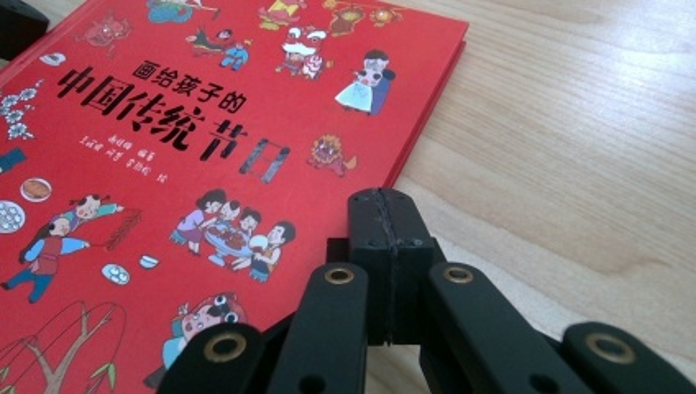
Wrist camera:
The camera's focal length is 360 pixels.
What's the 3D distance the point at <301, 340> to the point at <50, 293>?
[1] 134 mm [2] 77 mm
2
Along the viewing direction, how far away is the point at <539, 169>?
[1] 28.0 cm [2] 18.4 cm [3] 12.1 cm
3
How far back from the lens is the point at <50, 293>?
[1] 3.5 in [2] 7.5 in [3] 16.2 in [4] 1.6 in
1
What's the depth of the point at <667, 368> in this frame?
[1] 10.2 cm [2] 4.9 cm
2
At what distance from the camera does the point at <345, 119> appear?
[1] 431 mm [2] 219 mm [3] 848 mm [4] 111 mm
4
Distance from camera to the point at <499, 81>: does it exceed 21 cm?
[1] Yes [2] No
2
